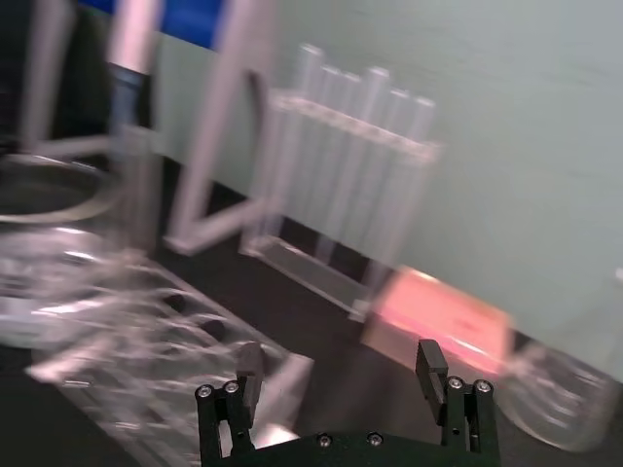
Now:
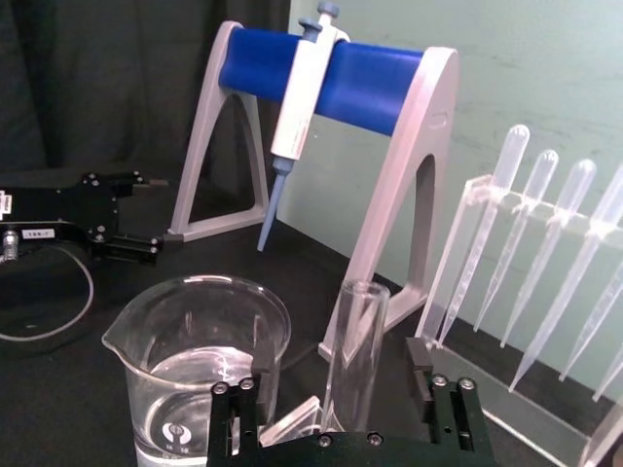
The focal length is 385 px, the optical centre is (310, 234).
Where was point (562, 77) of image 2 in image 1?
[393, 25]
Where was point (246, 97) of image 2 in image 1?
[94, 11]
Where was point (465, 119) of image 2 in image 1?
[321, 58]
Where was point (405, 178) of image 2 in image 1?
[231, 92]
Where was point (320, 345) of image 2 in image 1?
[168, 239]
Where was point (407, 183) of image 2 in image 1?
[232, 93]
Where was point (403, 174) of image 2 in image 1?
[226, 84]
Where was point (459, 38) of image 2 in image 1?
out of view
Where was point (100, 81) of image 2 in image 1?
out of view
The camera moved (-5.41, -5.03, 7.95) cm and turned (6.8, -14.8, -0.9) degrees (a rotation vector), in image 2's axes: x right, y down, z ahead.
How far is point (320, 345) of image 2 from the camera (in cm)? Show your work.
Match in image 1: (168, 239)
Lens distortion: small
Without the rotation = (168, 239) rotated by (-6.8, 14.8, 0.9) degrees = (272, 282)
Parallax in y = 282 - 345 = -63 px
Pixels from centre = 282 - 234 = 48 px
Depth = (focal length * move down - pixels from centre * move ahead) / parallax = (385 * (-5.03) - 48 * 7.95) / (-63) = (-1936.55 - 381.6) / (-63) = -2318.15 / (-63) = 36.8 cm
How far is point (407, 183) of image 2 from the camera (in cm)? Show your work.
Match in image 1: (232, 93)
Lens distortion: small
Without the rotation = (232, 93) rotated by (-6.8, 14.8, 0.9) degrees = (335, 145)
Parallax in x = 335 - 407 = -72 px
Pixels from centre = 335 - 310 = 25 px
Depth = (focal length * move right - pixels from centre * move ahead) / parallax = (385 * (-5.41) - 25 * 7.95) / (-72) = (-2082.85 - 198.75) / (-72) = -2281.6 / (-72) = 31.7 cm
